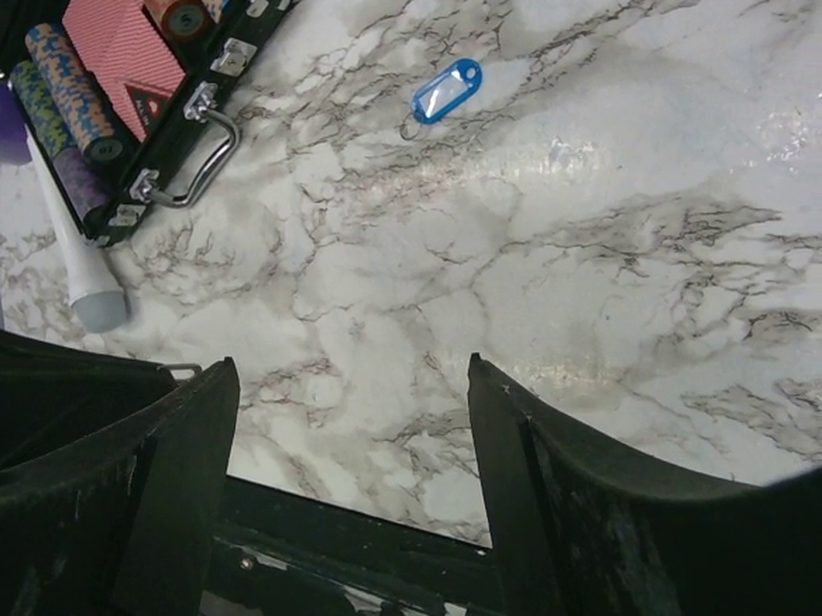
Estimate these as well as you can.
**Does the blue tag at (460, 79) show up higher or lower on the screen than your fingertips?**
In the image, the blue tag at (460, 79) appears higher than the fingertips.

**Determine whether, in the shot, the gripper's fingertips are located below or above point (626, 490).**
In the shot, the gripper's fingertips are above point (626, 490).

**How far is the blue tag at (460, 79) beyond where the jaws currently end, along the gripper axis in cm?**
That'd be 23.0 cm.

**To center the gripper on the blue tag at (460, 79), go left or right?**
For the blue tag at (460, 79), it's right.

